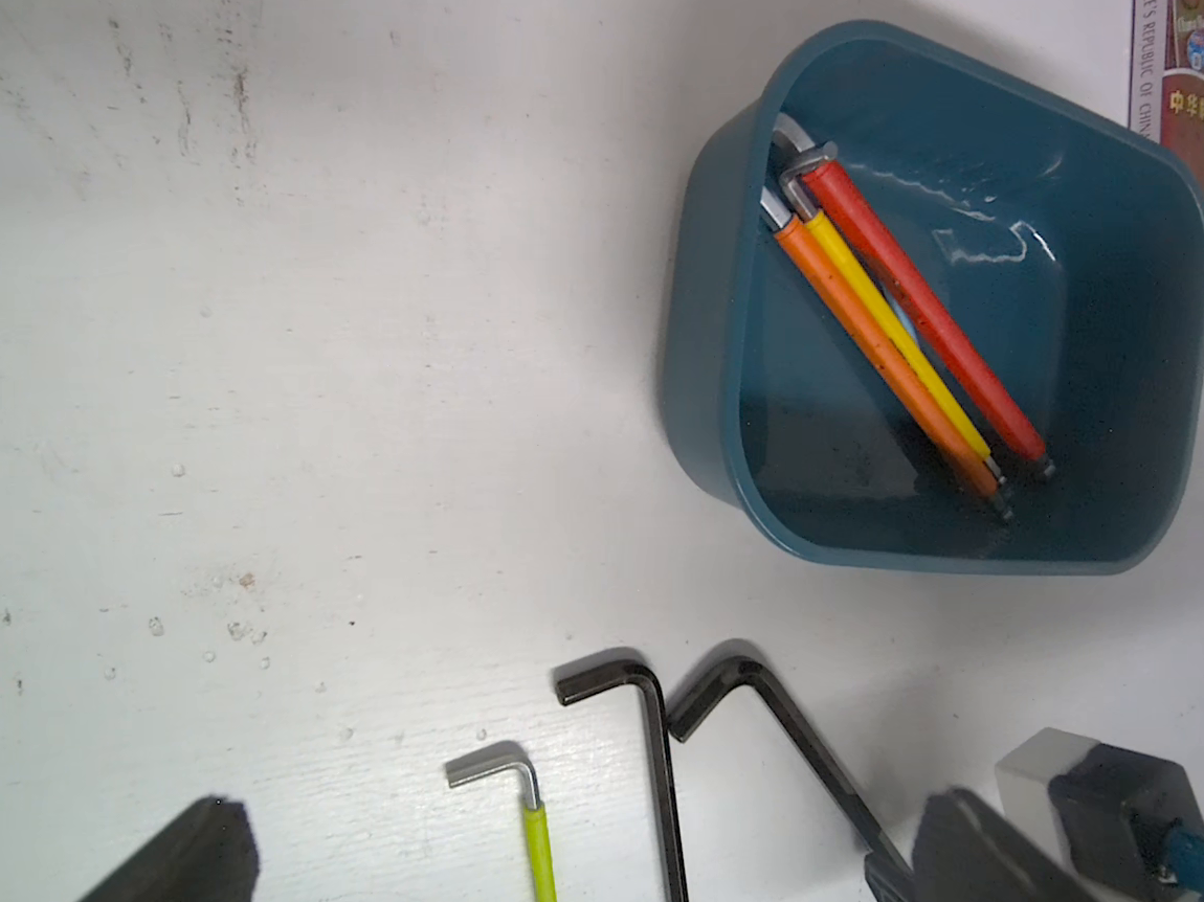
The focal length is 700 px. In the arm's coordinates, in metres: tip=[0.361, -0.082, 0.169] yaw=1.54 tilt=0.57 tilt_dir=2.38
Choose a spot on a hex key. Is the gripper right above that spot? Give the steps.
Hex key: pixel (611, 674)
Spot straight below the gripper: (407, 559)
Offset right in the picture ≈ 0.077 m
Offset up in the picture ≈ -0.049 m
Picture right, in the arm's axes = (cos(yaw), sin(yaw)) = (cos(1.54), sin(1.54)) = (0.031, 1.000)
Picture up, in the arm's axes = (-sin(yaw), cos(yaw)) = (-1.000, 0.031)
Move = offset right · picture right + offset up · picture up = 0.077 · (0.031, 1.000) + (-0.049) · (-1.000, 0.031) = (0.051, 0.075) m
New position = tip + move = (0.361, -0.082) + (0.051, 0.075) = (0.412, -0.007) m
Length of the move = √(0.051² + 0.075²) = 0.091 m
Lined up (within 0.02 m)? 0.091 ≥ 0.02, so no
